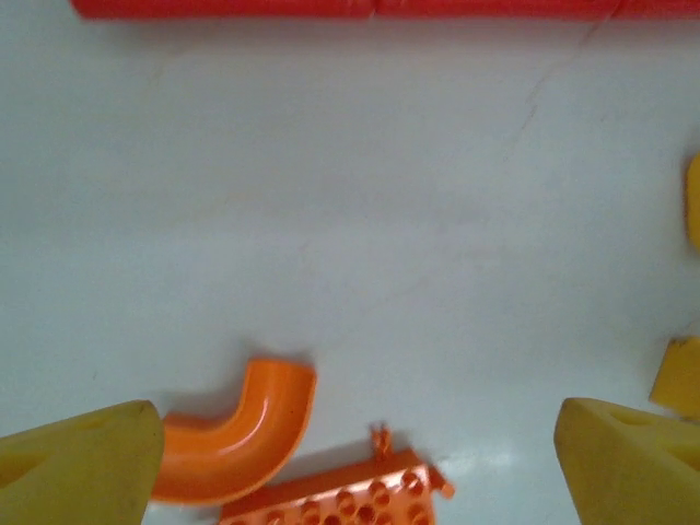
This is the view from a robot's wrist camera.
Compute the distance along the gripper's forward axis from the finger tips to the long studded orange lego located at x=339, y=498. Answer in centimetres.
About 5.7 cm along the axis.

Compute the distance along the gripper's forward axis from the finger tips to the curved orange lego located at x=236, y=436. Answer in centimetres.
About 6.7 cm along the axis.

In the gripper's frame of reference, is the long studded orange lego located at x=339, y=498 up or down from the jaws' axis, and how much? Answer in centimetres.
It's 10.6 cm down in the gripper's frame.

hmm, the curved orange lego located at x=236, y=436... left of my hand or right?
Confirmed: left.

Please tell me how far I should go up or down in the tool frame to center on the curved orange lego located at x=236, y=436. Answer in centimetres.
Shift 7.9 cm down.

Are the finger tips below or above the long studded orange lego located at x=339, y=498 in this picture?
In the picture, the finger tips are above the long studded orange lego located at x=339, y=498.

